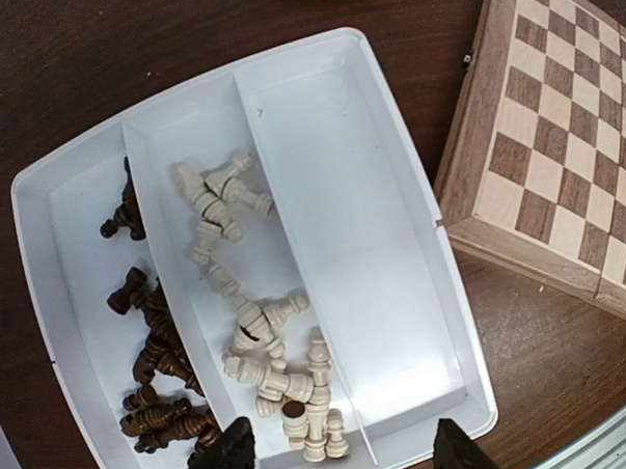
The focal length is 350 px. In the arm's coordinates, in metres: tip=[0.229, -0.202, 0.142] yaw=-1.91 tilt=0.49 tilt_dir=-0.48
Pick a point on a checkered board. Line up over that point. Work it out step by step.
Checkered board: at (550, 186)
Going straight down, the gripper lands at: (330, 352)
Error right in the image ≈ 0.152 m
Error up in the image ≈ 0.110 m
Image right, in the arm's axes = (cos(yaw), sin(yaw)) = (cos(-1.91), sin(-1.91)) = (-0.333, -0.943)
Image up, in the arm's axes = (-sin(yaw), cos(yaw)) = (0.943, -0.333)
Move = error right × image right + error up × image up = 0.152 × (-0.333, -0.943) + 0.110 × (0.943, -0.333) = (0.053, -0.180) m
New position = tip + move = (0.229, -0.202) + (0.053, -0.180) = (0.282, -0.382) m
Length of the move = √(0.053² + (-0.180)²) = 0.188 m
Already lined up (within 0.02 m)? 0.188 ≥ 0.02, so no
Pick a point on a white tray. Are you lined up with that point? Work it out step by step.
White tray: at (356, 238)
Going straight down, the gripper lands at: (330, 352)
Error right in the image ≈ 0.017 m
Error up in the image ≈ 0.073 m
Image right, in the arm's axes = (cos(yaw), sin(yaw)) = (cos(-1.91), sin(-1.91)) = (-0.333, -0.943)
Image up, in the arm's axes = (-sin(yaw), cos(yaw)) = (0.943, -0.333)
Move = error right × image right + error up × image up = 0.017 × (-0.333, -0.943) + 0.073 × (0.943, -0.333) = (0.063, -0.040) m
New position = tip + move = (0.229, -0.202) + (0.063, -0.040) = (0.292, -0.242) m
Length of the move = √(0.063² + (-0.040)²) = 0.075 m
Lined up (within 0.02 m)? 0.075 ≥ 0.02, so no
